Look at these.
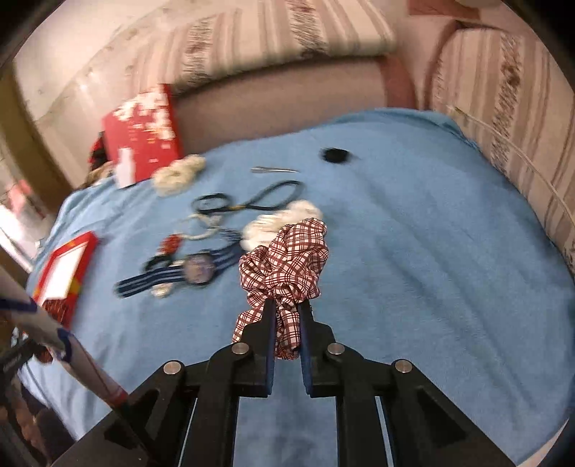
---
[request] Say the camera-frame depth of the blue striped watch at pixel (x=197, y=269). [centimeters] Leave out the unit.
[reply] 25.0
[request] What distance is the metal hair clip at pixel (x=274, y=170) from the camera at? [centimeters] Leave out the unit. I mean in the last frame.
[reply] 36.1
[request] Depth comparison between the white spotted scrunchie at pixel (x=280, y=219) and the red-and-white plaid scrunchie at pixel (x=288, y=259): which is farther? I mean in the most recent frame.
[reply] white spotted scrunchie
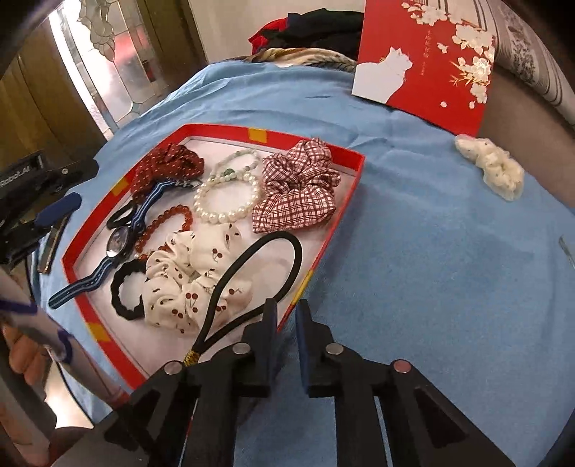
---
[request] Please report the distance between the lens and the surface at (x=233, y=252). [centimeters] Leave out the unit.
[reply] 14.8
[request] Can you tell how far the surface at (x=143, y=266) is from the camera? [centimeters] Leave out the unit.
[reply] 17.1
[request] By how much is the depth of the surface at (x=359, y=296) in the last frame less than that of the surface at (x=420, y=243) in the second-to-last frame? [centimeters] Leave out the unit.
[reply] 5.1
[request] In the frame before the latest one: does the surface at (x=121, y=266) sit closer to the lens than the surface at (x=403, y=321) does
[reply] No.
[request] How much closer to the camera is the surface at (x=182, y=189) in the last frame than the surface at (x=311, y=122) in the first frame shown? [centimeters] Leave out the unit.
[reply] 26.6
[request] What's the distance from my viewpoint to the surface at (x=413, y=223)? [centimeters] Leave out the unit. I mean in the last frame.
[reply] 17.5
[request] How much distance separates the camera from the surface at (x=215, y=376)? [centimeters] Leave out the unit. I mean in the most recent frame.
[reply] 6.3
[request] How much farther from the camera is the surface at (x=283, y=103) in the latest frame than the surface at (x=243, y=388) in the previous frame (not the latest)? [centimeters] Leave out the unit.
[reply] 25.2
